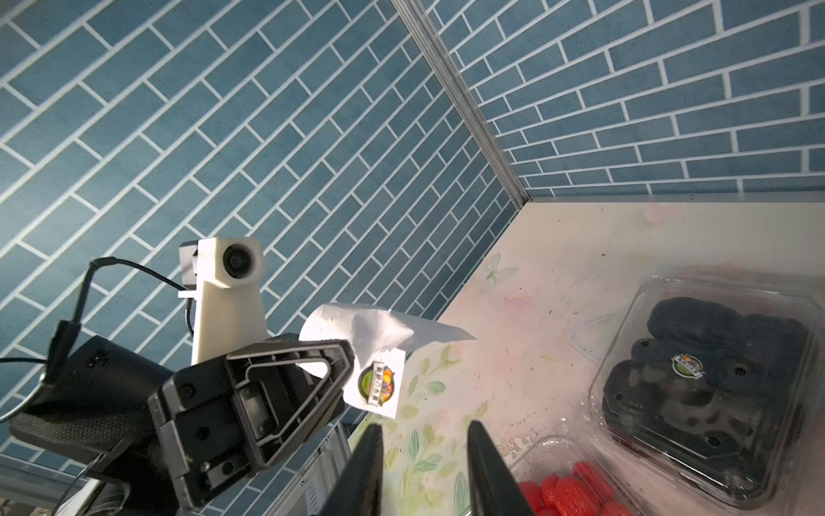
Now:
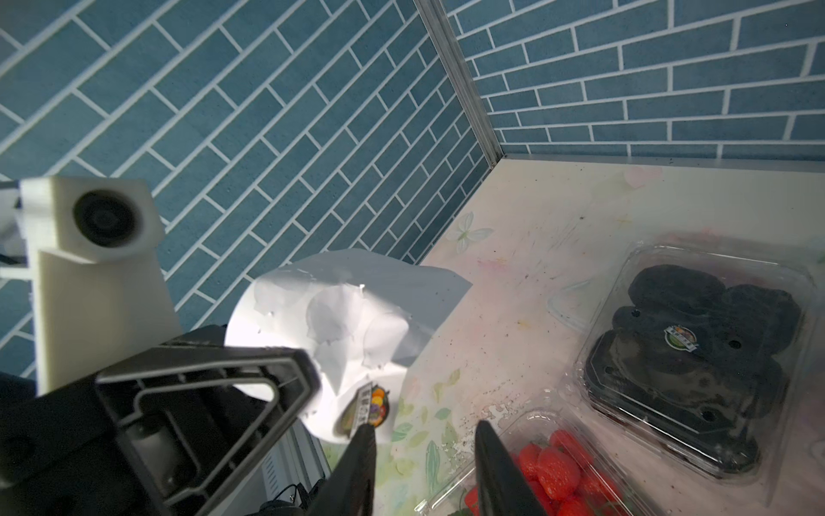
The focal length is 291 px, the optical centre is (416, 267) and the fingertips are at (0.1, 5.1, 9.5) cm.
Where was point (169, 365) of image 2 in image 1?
[267, 350]
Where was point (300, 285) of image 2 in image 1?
[350, 306]
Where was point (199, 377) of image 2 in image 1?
[283, 358]
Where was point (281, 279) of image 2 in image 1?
[337, 304]
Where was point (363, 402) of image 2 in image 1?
[377, 376]
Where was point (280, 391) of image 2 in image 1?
[331, 367]
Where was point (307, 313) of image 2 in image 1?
[352, 321]
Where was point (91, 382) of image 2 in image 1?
[223, 359]
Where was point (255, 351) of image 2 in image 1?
[318, 341]
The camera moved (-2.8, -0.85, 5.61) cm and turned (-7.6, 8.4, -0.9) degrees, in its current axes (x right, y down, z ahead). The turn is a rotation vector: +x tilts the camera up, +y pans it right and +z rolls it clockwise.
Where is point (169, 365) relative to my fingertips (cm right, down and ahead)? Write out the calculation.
In image 1: (267, 350)
Lens distortion: small
Corrected for the turn = (267, 350) rotated by (7.6, -8.4, 0.9) degrees = (213, 312)
Disparity in y = 312 − 365 = -53 px
Pixels from centre = 312 − 267 = 45 px
Depth = (focal length × move down − pixels from centre × move ahead) ÷ disparity = (291 × (-0.85) − 45 × 5.61) ÷ (-53) = (-247.35 − 252.45) ÷ (-53) = -499.8 ÷ (-53) = 9.4 cm
Right of the camera ≈ -8.0 cm
Down from the camera ≈ 3.0 cm
Offset = (right, down, depth) − fingertips = (-8.0, 3.0, 9.4) − (0.1, 5.1, 9.5) = (-8.1, -2.1, -0.1) cm
Between the fingers? no
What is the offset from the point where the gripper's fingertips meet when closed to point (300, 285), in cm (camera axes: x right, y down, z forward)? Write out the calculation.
In image 1: (350, 306)
Lens distortion: small, but non-square pixels can throw off triangulation
Estimated depth ≈ 10.6 cm
Right of the camera = (x − centre x) × depth ÷ focal length = (300 − 416) × 10.6 ÷ 291 = -4.2 cm
Down from the camera = (y − centre y) × depth ÷ focal length = (285 − 267) × 10.6 ÷ 291 = 0.7 cm
Offset = (right, down, depth) − fingertips = (-4.2, 0.7, 10.6) − (0.1, 5.1, 9.5) = (-4.3, -4.4, 1.1) cm
Between the fingers? no
